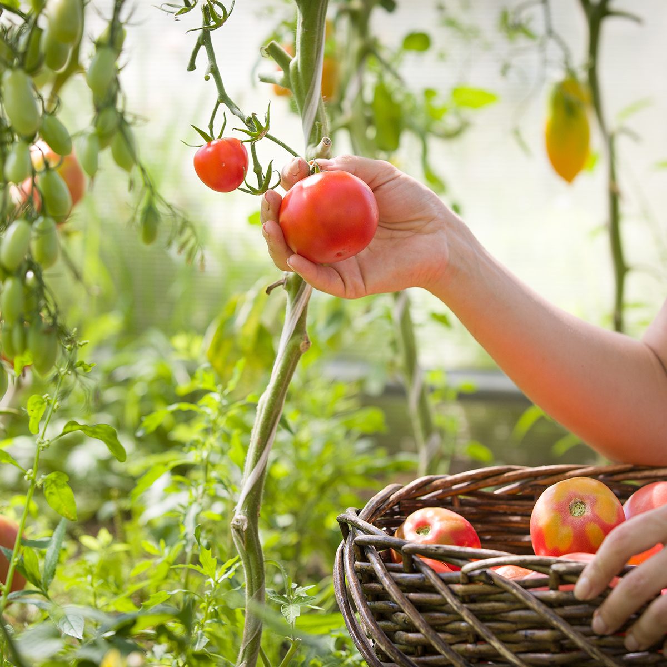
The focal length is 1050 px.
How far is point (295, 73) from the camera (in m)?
0.809
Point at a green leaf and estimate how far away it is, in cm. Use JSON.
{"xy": [53, 553], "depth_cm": 84.2}
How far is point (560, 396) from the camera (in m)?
1.006
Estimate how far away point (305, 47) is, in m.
0.796
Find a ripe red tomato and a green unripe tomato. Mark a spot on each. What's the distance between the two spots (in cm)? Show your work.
Ripe red tomato: at (329, 217), depth: about 75.8 cm
Green unripe tomato: at (55, 195), depth: about 76.9 cm
Gap in the image plane: about 20.0 cm
Depth gap = 76.9 - 75.8 = 1.1 cm
Total distance = sqrt(gap in the image plane^2 + depth gap^2) = sqrt(20.0^2 + 1.1^2) = 20.0 cm
